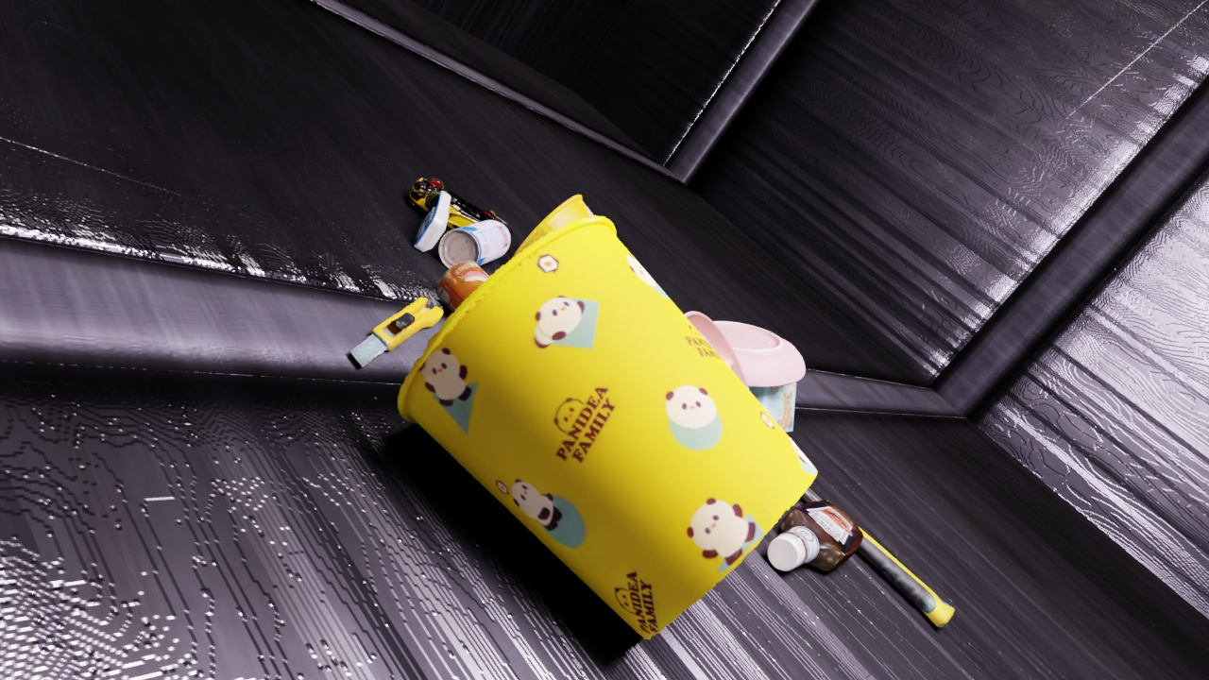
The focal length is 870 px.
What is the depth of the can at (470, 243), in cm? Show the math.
Opposite edges: (438, 255), (510, 234)
Physical span ~ 9.6 cm
Span in pixels = sqrt((510 - 438)**2 + (255 - 234)**2) = 75 px
Depth = focal length * physical span / span in pixels = 870 * 9.6 / 75 = 111.4 cm
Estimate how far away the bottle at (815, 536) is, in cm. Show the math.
Opposite edges: (771, 540), (863, 540)
Physical span ~ 10.5 cm
Span in pixels = 863 - 771 = 92 px
Depth = focal length * physical span / span in pixels = 870 * 10.5 / 92 = 99.3 cm
